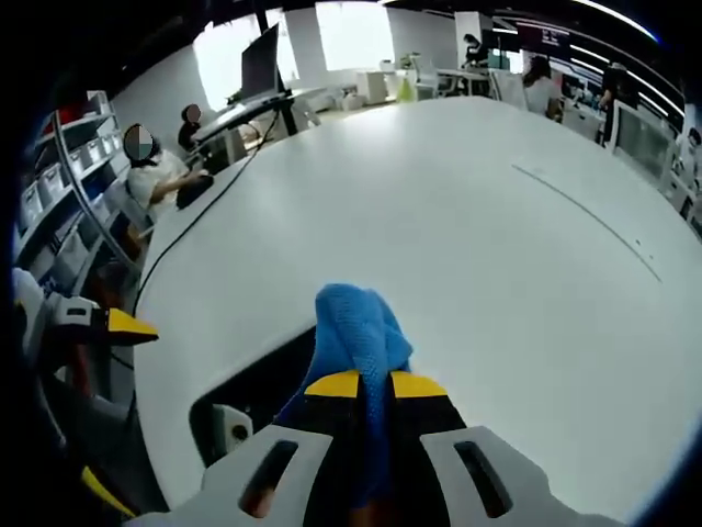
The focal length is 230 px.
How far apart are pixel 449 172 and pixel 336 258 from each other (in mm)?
191

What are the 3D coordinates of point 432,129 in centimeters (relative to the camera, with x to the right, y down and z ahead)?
(13.6, -28.2, 39.0)

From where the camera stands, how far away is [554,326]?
0.129 m

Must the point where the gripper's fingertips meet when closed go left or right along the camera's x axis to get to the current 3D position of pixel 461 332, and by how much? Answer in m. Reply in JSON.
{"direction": "right", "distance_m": 0.054}

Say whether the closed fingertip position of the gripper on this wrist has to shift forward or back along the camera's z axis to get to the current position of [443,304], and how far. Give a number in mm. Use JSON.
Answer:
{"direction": "forward", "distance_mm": 31}

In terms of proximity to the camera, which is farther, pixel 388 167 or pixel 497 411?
pixel 388 167

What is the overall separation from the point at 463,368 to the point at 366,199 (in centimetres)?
19.8

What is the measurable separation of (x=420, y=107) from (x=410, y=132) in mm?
265

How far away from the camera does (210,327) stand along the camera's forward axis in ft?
0.566

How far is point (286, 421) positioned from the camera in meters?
0.063

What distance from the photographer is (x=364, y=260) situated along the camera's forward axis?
0.640 ft

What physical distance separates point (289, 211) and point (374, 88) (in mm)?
4429

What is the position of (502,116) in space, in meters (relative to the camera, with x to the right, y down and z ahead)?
(0.389, -0.430, 0.463)

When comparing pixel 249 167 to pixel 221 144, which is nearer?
pixel 249 167

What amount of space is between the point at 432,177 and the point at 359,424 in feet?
0.899

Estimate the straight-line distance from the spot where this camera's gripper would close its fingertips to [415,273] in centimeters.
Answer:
7.8

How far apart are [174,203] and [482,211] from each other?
61.0cm

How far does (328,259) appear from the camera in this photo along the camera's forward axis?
202 mm

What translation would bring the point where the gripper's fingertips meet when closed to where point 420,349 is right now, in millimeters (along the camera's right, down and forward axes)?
(25, -3, 14)

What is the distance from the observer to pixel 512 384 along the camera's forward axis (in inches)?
4.44

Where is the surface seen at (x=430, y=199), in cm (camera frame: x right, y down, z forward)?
(7.1, -7.6, 23.8)

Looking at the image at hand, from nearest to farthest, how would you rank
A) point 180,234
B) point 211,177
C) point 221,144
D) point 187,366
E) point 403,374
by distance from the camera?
point 403,374 → point 187,366 → point 180,234 → point 211,177 → point 221,144

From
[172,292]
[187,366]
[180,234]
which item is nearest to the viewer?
[187,366]

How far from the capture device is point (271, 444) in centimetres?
5.0

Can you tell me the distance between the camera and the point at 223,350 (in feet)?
0.515

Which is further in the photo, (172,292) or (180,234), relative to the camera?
(180,234)

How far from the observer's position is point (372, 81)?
317.1 centimetres
